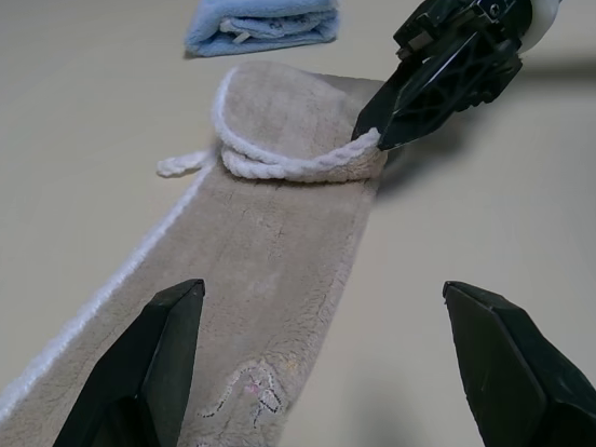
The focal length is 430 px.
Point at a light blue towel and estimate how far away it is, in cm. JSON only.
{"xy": [236, 21], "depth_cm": 45.3}
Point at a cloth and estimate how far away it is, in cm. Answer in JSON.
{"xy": [260, 147], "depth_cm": 28.6}
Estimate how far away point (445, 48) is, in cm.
24.9
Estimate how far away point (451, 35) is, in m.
0.25
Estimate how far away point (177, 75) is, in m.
0.45
